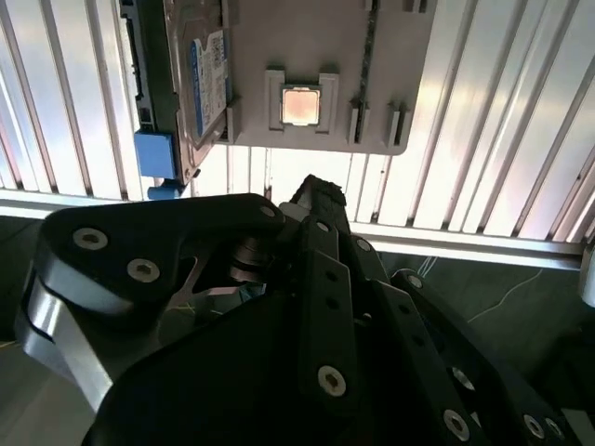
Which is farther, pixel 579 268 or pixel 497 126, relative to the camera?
pixel 579 268

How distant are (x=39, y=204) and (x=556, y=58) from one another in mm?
546

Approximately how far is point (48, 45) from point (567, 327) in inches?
80.87

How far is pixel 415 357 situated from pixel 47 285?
7.8cm

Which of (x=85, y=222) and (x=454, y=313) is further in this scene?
(x=454, y=313)

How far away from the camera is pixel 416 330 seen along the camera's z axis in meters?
0.09

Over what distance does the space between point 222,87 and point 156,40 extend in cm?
11.6

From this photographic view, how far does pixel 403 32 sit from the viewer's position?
0.30 metres

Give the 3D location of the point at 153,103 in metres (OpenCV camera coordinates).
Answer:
(-0.077, -0.063, 0.199)

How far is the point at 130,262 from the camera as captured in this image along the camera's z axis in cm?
7.5

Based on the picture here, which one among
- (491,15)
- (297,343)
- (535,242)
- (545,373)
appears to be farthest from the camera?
(545,373)

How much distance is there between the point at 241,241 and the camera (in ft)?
0.36

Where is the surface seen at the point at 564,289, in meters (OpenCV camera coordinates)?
(1.118, 0.288, 1.515)

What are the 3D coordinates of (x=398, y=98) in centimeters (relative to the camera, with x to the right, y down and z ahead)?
(9.3, -11.1, 33.4)

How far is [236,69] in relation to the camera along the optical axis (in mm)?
325

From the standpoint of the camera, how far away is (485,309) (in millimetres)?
1587

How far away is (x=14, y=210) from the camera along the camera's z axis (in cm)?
42.4

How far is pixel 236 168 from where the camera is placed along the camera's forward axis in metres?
0.39

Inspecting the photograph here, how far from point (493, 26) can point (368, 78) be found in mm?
116

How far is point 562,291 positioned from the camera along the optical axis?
152.2 cm

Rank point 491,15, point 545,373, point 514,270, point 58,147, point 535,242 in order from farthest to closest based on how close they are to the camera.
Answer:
point 545,373, point 514,270, point 535,242, point 58,147, point 491,15

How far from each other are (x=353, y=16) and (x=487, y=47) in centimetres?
12.0

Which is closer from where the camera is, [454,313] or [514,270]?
[454,313]
